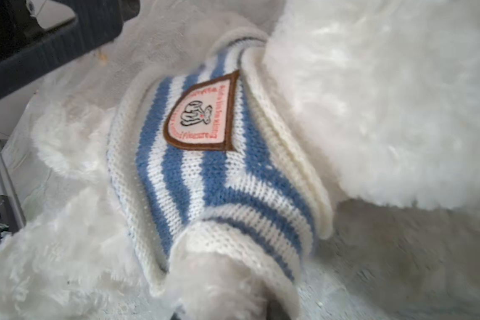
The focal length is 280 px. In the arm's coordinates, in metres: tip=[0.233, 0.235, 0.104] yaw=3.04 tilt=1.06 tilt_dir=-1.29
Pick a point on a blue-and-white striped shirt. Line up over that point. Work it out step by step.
Blue-and-white striped shirt: pixel (205, 165)
Spot straight below the gripper: (308, 315)
Error right in the picture ≈ -0.002 m
Error up in the picture ≈ 0.050 m
Picture right, in the arm's axes = (cos(yaw), sin(yaw)) = (cos(3.04), sin(3.04)) = (-0.995, 0.101)
Picture up, in the arm's axes = (-sin(yaw), cos(yaw)) = (-0.101, -0.995)
Move = error right × picture right + error up × picture up = -0.002 × (-0.995, 0.101) + 0.050 × (-0.101, -0.995) = (-0.003, -0.050) m
Target = tip + move = (0.233, 0.235) + (-0.003, -0.050) = (0.230, 0.185) m
Length of the move = √((-0.003)² + (-0.050)²) = 0.050 m
Lined up before the move (within 0.02 m)? 0.050 ≥ 0.02, so no
